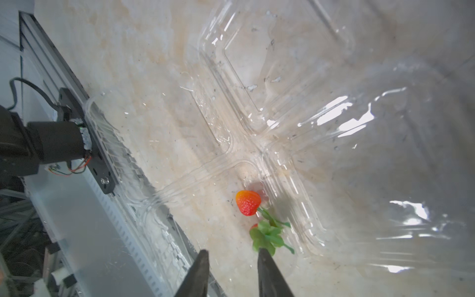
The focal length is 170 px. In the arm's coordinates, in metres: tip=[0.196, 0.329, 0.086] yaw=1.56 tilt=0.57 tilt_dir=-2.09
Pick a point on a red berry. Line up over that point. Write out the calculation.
Red berry: pixel (248, 202)
Spot straight below the gripper: (273, 198)
Gap right in the picture ≈ -0.017 m
Gap up in the picture ≈ 0.000 m
Picture right, in the arm's axes = (cos(yaw), sin(yaw)) = (cos(1.56), sin(1.56)) = (0.011, 1.000)
Picture up, in the arm's axes = (-sin(yaw), cos(yaw)) = (-1.000, 0.011)
Move = gap right * picture right + gap up * picture up = -0.017 * (0.011, 1.000) + 0.000 * (-1.000, 0.011) = (0.000, -0.017) m
Target = tip + move = (0.196, 0.329) + (0.000, -0.017) = (0.196, 0.312) m
Distance to move = sqrt(0.000^2 + (-0.017)^2) = 0.017 m
Lined up before the move (within 0.02 m)? 0.017 < 0.02, so yes
